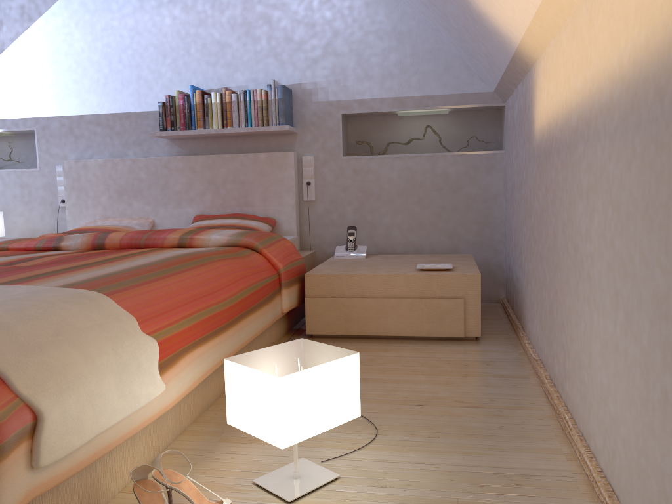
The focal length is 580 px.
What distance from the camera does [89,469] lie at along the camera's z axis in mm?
1349

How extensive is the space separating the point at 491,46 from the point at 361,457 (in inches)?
79.5

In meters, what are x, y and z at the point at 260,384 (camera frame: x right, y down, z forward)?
(-0.18, 0.31, 1.35)

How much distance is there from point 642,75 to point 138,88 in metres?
3.52

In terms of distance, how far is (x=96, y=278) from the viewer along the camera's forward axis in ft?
5.90

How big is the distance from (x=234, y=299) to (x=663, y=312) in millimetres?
1454

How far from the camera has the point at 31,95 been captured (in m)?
4.10

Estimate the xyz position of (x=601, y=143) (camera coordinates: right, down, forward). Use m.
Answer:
(0.64, -0.26, 1.40)

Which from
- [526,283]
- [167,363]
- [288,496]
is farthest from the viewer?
[526,283]

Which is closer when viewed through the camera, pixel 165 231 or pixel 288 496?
pixel 288 496

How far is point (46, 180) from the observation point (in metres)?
4.16

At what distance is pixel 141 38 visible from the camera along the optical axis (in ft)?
12.8

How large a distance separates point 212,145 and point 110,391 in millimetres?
2805

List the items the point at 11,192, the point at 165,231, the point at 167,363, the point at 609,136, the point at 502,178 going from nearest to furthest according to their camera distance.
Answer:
the point at 609,136
the point at 167,363
the point at 165,231
the point at 502,178
the point at 11,192

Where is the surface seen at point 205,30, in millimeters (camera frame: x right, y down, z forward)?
(-857, -1457, 3828)

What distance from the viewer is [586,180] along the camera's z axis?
1550 mm

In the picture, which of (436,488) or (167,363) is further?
(167,363)

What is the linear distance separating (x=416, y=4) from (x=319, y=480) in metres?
2.78

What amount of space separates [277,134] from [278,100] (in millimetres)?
289

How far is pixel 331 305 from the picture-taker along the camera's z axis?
2.89 metres

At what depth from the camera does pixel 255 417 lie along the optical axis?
1.38 meters

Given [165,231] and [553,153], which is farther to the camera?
[165,231]

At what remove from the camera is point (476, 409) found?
6.40 feet
